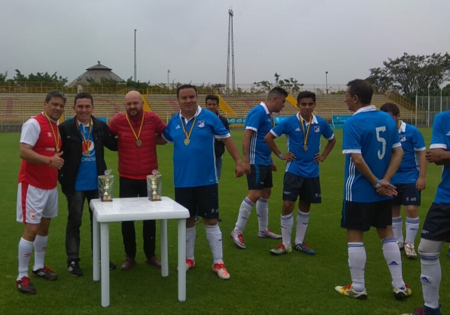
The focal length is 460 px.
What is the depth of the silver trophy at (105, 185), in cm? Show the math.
Edge pixels: (106, 169), (106, 201)
Real span ~ 34.0 cm
Span in the image = 201 - 169 = 32 px
Distance = focal length * real span / span in the image = 460 * 34.0 / 32 = 488.8 cm
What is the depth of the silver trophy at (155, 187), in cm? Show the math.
Edge pixels: (154, 170), (154, 201)
Real span ~ 33.6 cm
Span in the image = 201 - 170 = 31 px
Distance = focal length * real span / span in the image = 460 * 33.6 / 31 = 498.6 cm
